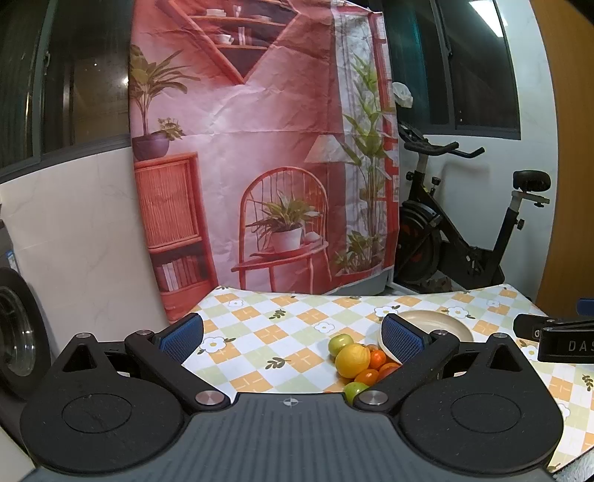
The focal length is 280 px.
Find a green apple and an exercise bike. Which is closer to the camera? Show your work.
Green apple: at (339, 342), depth ~ 45.2 cm
Exercise bike: at (423, 251), depth ~ 140.8 cm
Comparison: 45.2 < 140.8
Answer: green apple
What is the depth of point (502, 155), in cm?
108.2
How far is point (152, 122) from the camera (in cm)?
69.9
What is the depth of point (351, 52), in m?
0.992
